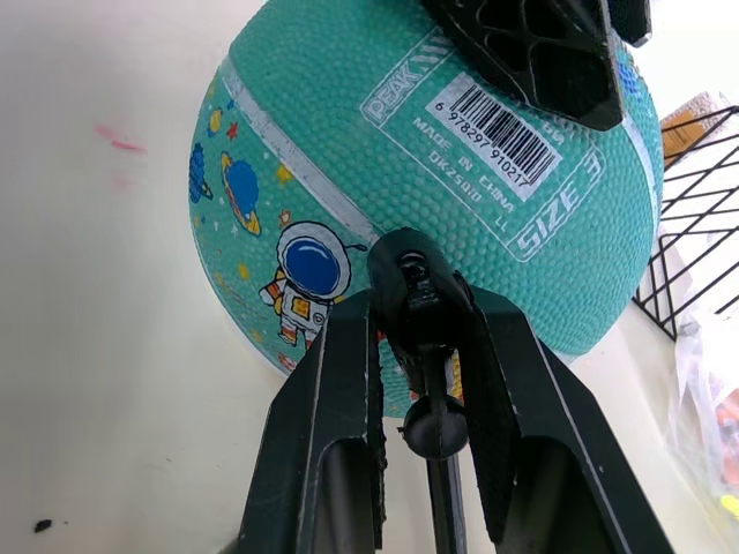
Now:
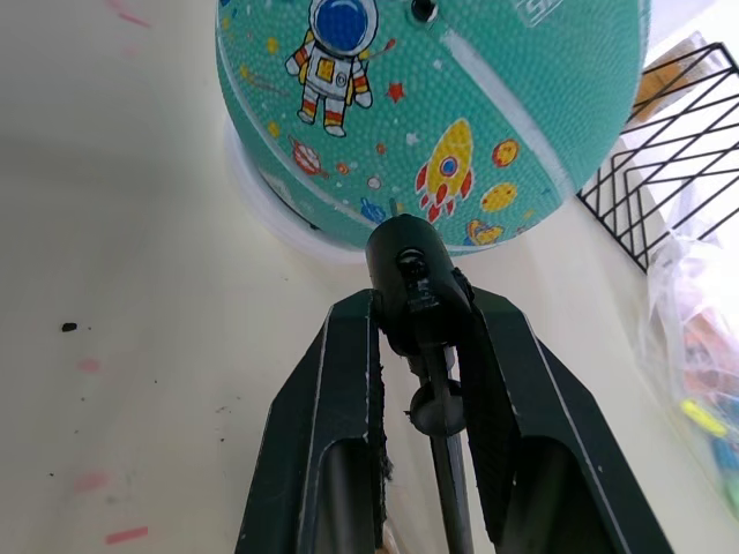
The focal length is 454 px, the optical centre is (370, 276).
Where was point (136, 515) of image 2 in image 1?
out of view
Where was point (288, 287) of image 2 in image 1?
hidden
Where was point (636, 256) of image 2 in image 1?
[662, 323]
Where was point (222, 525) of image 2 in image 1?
out of view
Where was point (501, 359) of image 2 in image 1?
on the gripper
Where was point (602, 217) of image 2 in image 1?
hidden
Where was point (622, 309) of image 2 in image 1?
[650, 388]
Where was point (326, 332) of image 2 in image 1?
on the gripper
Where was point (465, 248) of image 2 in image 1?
hidden
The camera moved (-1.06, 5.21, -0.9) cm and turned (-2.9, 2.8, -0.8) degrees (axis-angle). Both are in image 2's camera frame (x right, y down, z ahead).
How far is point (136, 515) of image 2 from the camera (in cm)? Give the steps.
In image 1: out of view, so can't triangulate
Depth by eye: about 13.6 cm
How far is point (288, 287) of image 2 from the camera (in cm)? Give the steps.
In image 1: hidden, so can't triangulate
Depth by eye: about 20.8 cm
